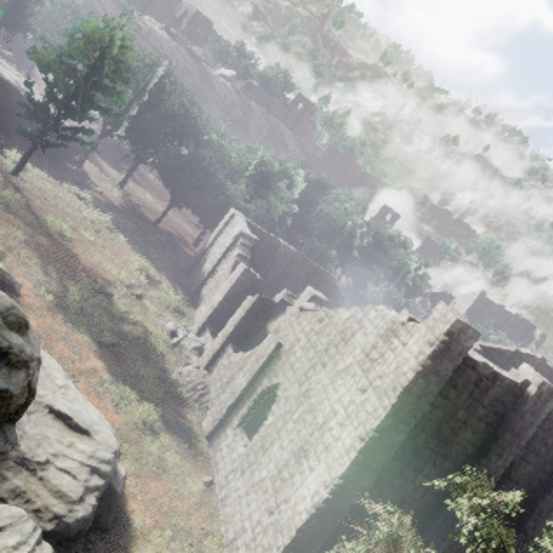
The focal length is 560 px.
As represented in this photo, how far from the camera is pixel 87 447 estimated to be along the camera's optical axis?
19179 mm

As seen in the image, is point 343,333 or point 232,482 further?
point 232,482

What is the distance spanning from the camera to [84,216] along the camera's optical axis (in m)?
39.5

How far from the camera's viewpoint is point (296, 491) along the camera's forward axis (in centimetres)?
2125

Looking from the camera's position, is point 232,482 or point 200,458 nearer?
point 232,482

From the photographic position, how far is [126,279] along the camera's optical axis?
36.7 m

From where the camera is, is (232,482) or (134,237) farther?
(134,237)

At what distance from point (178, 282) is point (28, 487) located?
86.8 feet

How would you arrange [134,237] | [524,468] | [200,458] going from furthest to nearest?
[134,237] → [200,458] → [524,468]

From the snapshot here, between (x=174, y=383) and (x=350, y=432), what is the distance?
520 inches

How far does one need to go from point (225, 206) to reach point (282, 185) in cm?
717

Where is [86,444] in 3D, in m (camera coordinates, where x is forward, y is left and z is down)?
(19.27, 5.64, 5.08)

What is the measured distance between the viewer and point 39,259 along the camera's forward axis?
102ft

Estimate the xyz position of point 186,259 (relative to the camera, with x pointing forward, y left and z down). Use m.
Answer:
(51.93, 7.50, -1.67)

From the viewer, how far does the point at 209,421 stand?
1160 inches

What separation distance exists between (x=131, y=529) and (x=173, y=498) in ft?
9.87

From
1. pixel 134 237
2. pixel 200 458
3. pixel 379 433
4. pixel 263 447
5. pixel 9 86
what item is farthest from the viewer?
pixel 134 237

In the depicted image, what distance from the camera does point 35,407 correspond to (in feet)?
63.7

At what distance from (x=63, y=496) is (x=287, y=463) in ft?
27.0

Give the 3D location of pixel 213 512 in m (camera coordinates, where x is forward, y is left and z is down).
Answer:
(24.80, 2.33, 9.58)

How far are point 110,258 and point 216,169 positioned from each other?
1717 cm

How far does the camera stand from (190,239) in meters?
60.2

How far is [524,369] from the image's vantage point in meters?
20.4
